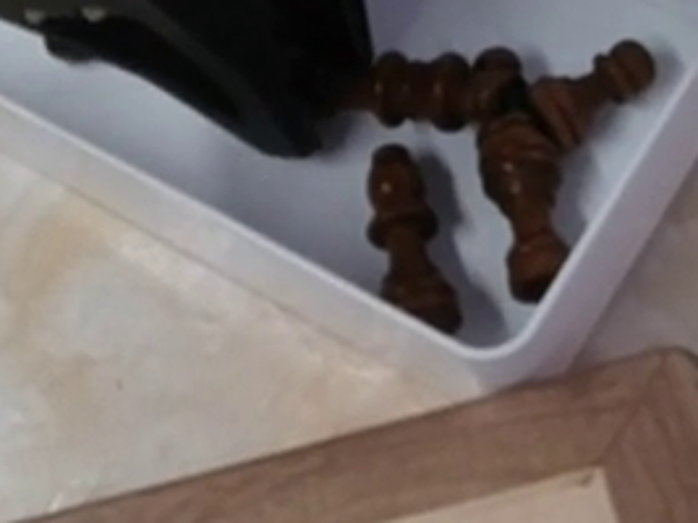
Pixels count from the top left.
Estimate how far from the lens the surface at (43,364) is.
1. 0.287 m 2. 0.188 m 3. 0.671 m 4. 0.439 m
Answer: 1.
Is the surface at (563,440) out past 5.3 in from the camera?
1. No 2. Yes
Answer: 2.
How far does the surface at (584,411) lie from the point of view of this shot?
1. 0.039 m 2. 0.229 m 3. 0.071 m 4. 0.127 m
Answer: 2.
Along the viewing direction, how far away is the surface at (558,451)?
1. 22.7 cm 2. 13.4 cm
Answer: 1.
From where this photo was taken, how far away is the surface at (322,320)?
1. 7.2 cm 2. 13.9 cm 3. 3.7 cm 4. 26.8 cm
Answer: 4.
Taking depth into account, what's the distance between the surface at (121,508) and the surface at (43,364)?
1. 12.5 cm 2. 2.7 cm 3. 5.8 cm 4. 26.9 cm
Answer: 3.
